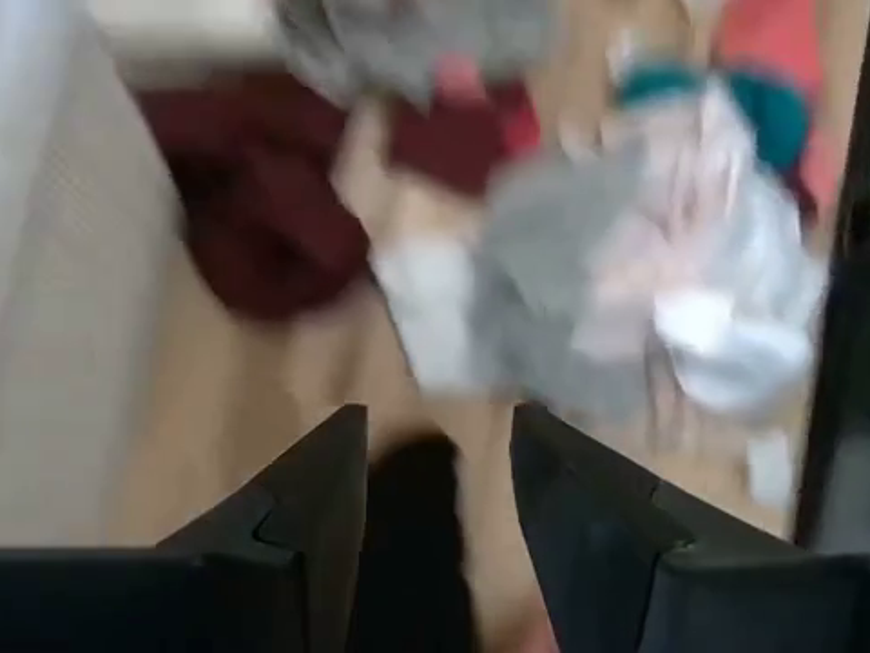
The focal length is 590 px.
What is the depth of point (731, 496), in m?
0.407
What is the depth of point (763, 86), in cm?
41.1
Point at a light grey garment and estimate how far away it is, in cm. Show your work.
Position in the image: (361, 42)
Edges: (285, 52), (546, 52)
Span in the image = 546 - 285 = 261 px
Actual span ~ 18.2 cm
Distance = focal length * actual span / span in the image = 590 * 18.2 / 261 = 41.1 cm
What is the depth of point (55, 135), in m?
0.177
